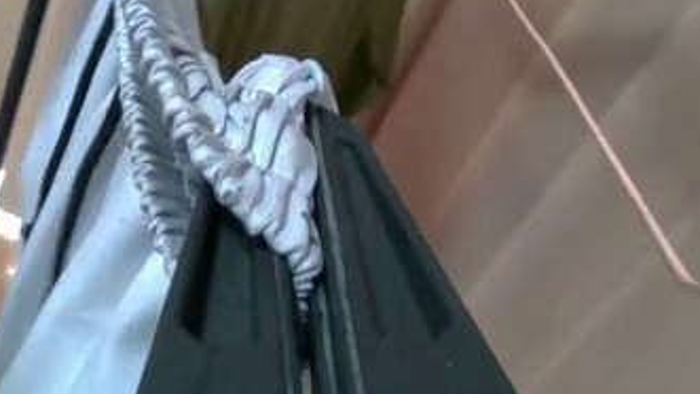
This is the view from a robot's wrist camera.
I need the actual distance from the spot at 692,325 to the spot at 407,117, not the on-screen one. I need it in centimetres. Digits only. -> 30.4
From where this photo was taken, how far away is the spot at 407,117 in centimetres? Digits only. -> 69.4
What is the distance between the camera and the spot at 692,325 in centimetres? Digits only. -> 64.2
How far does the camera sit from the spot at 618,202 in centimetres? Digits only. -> 63.2
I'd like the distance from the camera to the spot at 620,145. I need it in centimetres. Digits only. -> 61.5
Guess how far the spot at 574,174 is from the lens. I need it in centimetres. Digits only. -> 64.2
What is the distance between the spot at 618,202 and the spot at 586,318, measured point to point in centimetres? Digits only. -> 11.9
